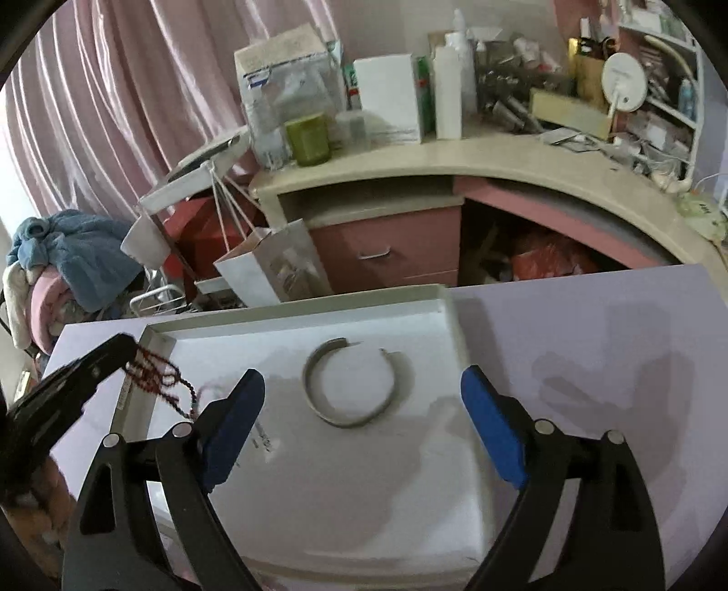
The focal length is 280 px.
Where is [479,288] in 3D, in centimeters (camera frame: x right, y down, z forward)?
(9.6, -0.5, 21.9)

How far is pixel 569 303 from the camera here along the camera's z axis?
0.621 ft

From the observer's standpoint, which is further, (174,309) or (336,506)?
(174,309)

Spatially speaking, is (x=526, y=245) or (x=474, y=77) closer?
(x=474, y=77)

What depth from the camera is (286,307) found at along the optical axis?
0.22 m

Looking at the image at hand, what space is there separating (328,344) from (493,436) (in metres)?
0.14

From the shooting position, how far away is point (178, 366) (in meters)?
0.22

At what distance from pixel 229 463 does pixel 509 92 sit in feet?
2.72

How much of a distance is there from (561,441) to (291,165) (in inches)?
22.54

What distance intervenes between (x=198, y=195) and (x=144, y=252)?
25.8cm

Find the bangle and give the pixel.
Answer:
[351,387]

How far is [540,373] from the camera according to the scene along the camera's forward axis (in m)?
0.16

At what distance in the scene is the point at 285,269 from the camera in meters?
0.53

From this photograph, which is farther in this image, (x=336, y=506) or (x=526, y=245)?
(x=526, y=245)

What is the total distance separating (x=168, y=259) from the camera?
0.56m

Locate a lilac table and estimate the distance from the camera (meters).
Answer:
(592, 364), 0.152 meters

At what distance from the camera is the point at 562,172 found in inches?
14.10

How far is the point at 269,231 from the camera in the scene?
20.20 inches

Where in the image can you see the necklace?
(157, 375)

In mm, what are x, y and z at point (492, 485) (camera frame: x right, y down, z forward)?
(75, 111, 123)
